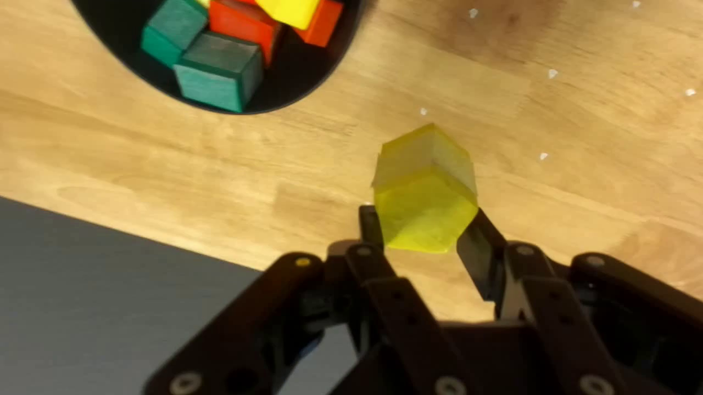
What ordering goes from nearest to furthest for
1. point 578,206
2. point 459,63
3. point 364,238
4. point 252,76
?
1. point 364,238
2. point 252,76
3. point 459,63
4. point 578,206

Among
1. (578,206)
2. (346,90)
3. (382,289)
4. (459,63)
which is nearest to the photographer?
(382,289)

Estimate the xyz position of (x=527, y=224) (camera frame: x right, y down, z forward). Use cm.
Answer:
(16.2, 2.3, 37.5)

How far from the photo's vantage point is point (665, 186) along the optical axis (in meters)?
0.331

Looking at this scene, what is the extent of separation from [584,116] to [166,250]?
443 mm

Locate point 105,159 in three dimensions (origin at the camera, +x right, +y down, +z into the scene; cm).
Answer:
(-24.0, -3.9, 39.1)

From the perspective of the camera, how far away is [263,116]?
33.6cm

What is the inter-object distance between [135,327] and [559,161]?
1.951 ft

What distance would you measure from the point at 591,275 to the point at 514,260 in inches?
0.82

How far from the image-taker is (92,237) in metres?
0.471

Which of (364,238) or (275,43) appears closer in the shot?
(364,238)

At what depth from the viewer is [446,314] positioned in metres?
0.483

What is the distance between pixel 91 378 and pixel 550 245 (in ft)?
2.463

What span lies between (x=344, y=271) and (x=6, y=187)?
48.7 cm

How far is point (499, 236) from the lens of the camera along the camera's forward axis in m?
0.140

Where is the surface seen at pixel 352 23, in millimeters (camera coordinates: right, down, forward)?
(-1, -99, 227)

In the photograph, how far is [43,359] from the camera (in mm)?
671

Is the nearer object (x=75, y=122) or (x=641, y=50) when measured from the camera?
(x=641, y=50)

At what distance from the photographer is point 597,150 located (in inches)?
12.49

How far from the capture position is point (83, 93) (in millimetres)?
345

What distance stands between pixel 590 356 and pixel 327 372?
60.5 centimetres

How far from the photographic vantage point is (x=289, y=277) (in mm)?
110

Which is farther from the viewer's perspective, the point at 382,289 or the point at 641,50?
the point at 641,50
